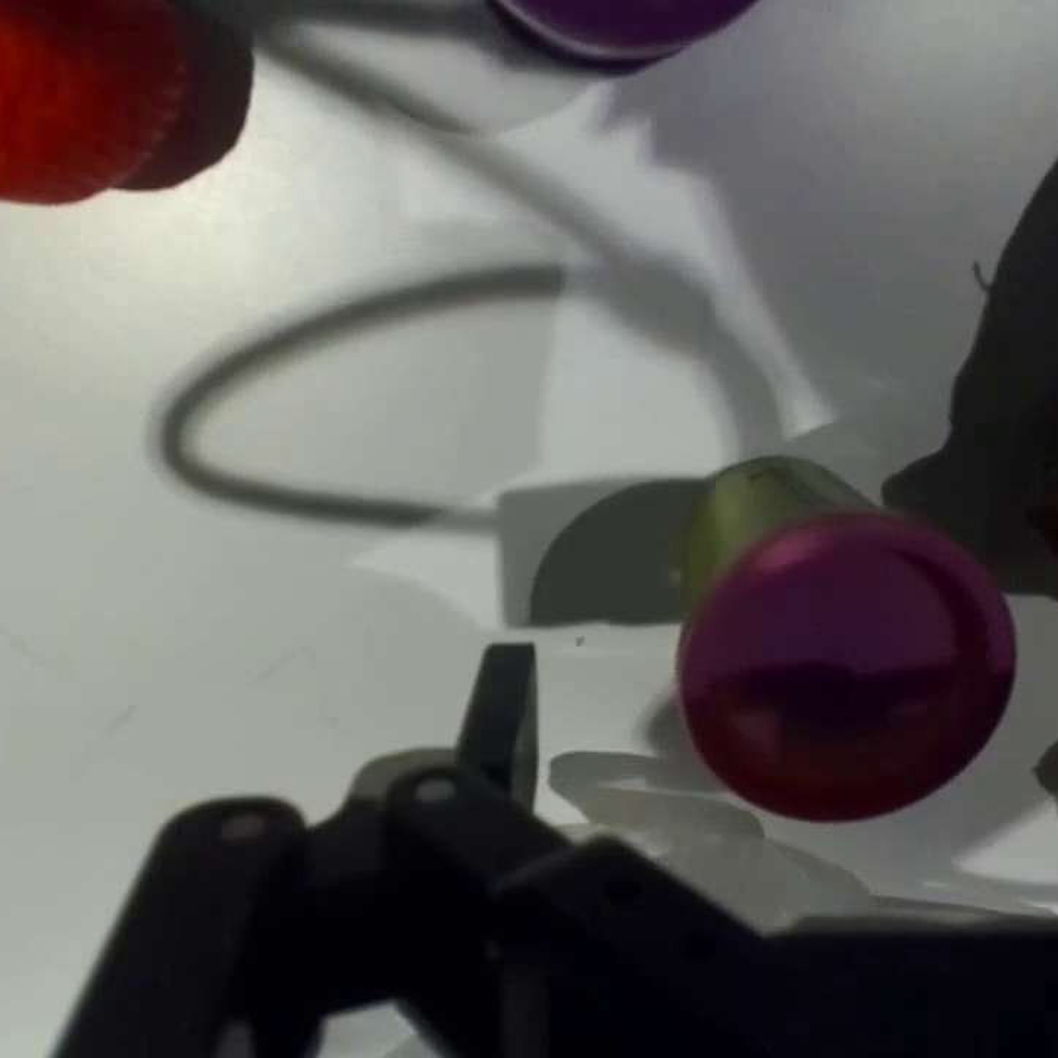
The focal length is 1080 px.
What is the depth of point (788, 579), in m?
0.160
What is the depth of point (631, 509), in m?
0.208
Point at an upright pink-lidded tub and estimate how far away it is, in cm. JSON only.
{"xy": [850, 678], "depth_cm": 16.5}
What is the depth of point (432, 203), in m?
0.186
